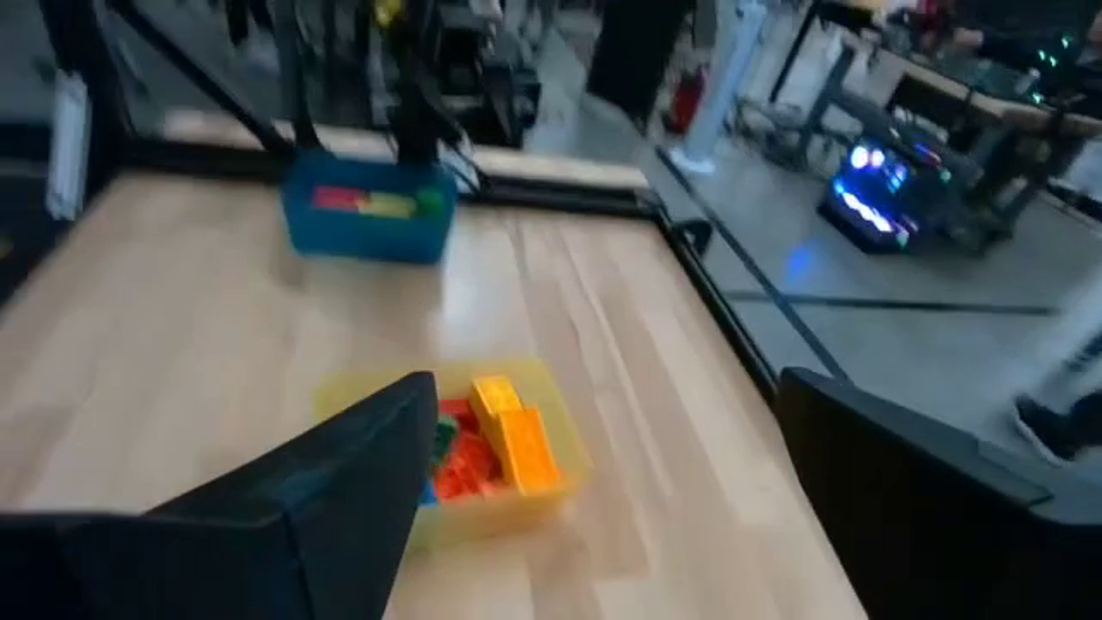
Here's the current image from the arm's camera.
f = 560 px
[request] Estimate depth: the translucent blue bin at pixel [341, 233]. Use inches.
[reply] approx. 24.5 inches
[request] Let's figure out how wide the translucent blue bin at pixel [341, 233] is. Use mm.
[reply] approx. 180 millimeters
